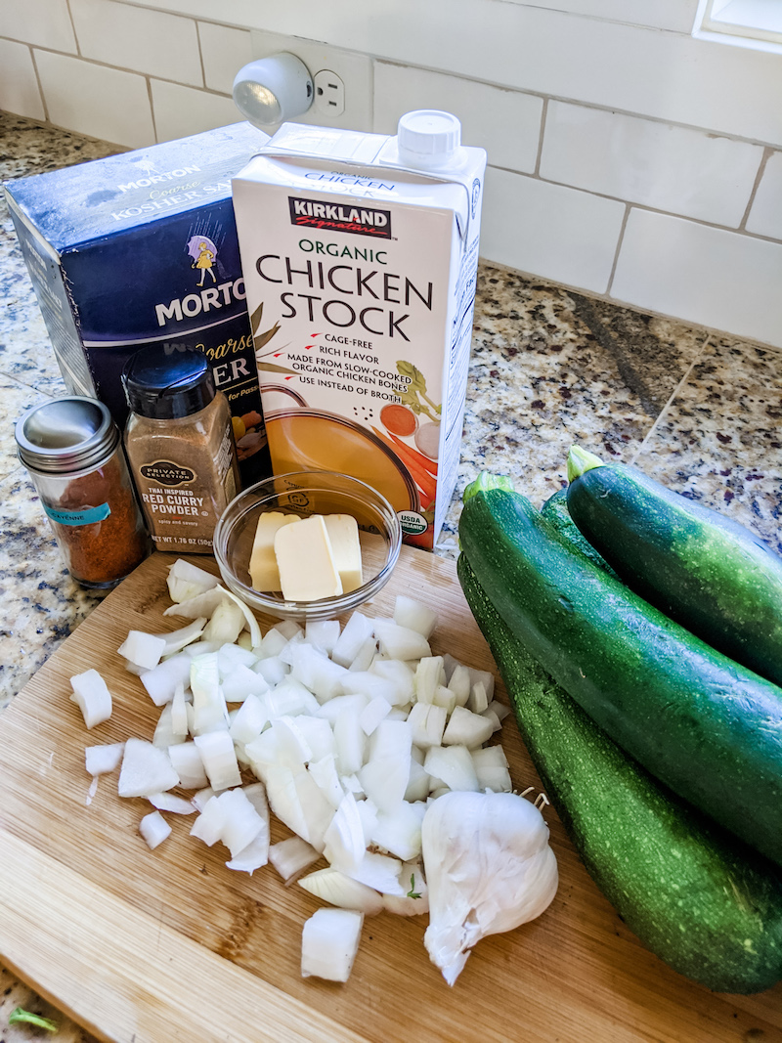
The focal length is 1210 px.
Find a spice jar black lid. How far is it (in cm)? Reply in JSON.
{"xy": [168, 382], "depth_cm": 57.9}
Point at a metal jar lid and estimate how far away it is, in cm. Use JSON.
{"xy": [65, 435], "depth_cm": 58.9}
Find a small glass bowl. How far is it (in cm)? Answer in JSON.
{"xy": [308, 503], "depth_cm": 68.3}
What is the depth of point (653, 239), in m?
0.78
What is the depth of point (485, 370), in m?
0.79
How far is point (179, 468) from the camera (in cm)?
61.8
